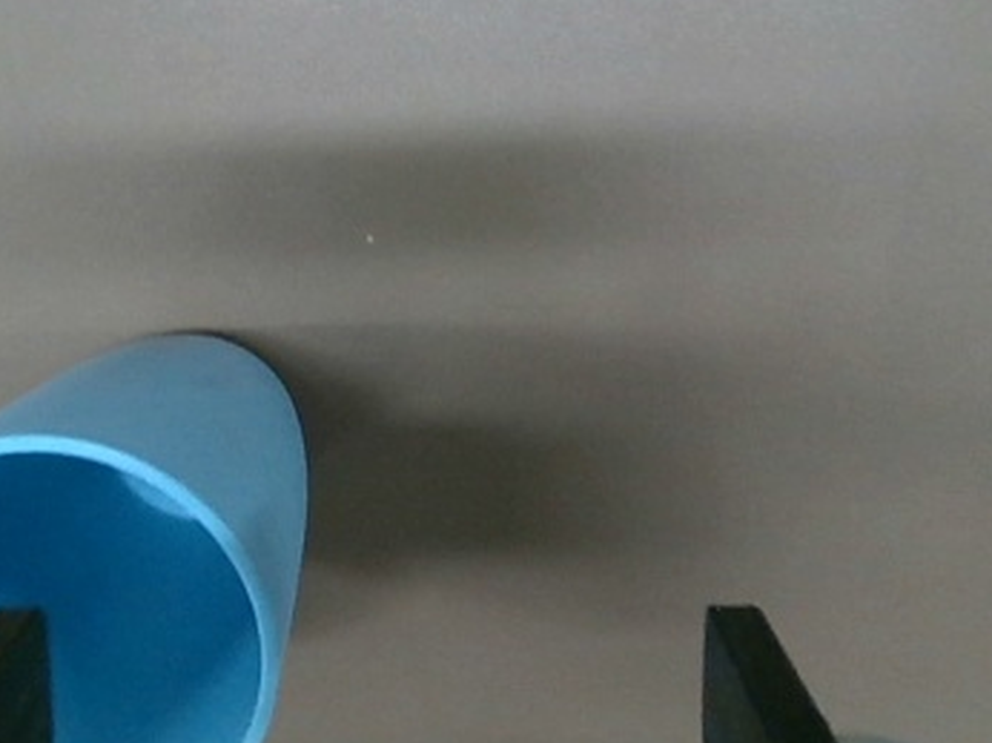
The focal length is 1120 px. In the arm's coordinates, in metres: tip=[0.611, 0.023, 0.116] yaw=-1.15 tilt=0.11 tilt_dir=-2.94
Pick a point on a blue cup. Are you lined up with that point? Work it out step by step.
Blue cup: at (73, 644)
Spot straight below the gripper: (421, 363)
Offset right in the picture: about -0.073 m
Offset up in the picture: about -0.043 m
Picture right, in the arm's axes = (cos(yaw), sin(yaw)) = (cos(-1.15), sin(-1.15)) = (0.408, -0.913)
Picture up, in the arm's axes = (-sin(yaw), cos(yaw)) = (0.913, 0.408)
Move = offset right * picture right + offset up * picture up = -0.073 * (0.408, -0.913) + (-0.043) * (0.913, 0.408) = (-0.069, 0.049) m
Target = tip + move = (0.611, 0.023) + (-0.069, 0.049) = (0.542, 0.072) m
Distance to move = sqrt((-0.069)^2 + 0.049^2) = 0.085 m
Lined up (within 0.02 m)? 0.085 >= 0.02, so no
